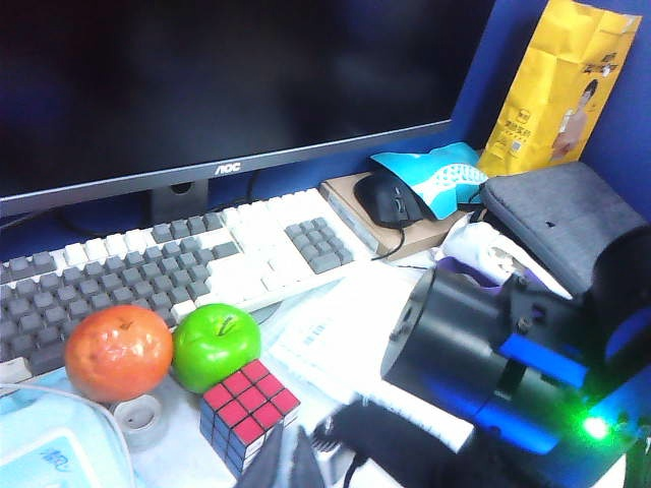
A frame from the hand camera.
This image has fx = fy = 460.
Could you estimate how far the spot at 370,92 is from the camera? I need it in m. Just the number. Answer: 0.457
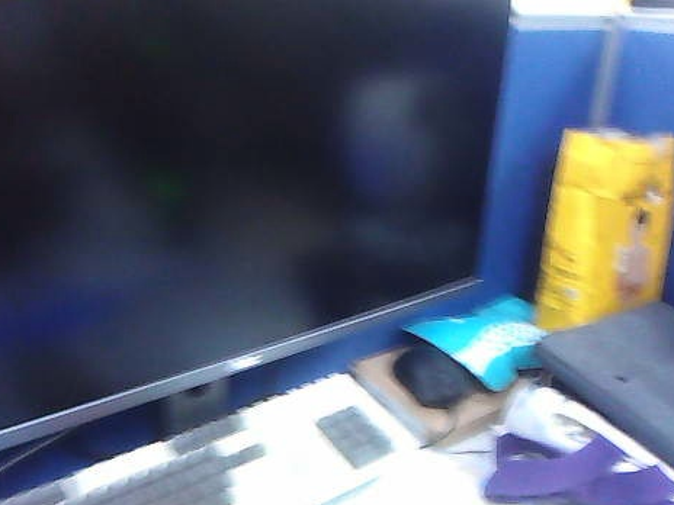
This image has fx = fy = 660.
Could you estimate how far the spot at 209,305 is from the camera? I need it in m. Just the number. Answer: 0.526
